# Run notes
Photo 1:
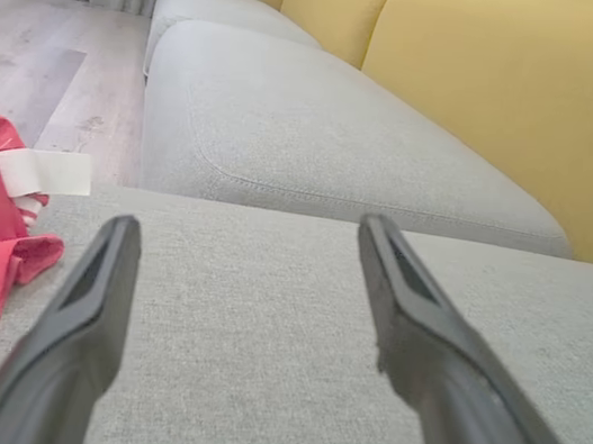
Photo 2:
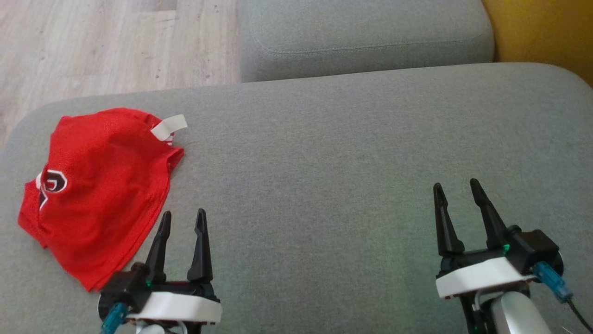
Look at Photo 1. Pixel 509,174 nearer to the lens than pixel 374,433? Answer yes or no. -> No.
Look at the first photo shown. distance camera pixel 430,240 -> Roughly 51.5 centimeters from the viewpoint.
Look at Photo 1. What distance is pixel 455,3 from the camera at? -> Maybe 128.4 centimeters.
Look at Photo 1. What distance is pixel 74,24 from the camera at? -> The camera is 255.2 centimeters from pixel 74,24.
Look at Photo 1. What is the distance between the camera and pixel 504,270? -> Depth: 48.4 centimeters.
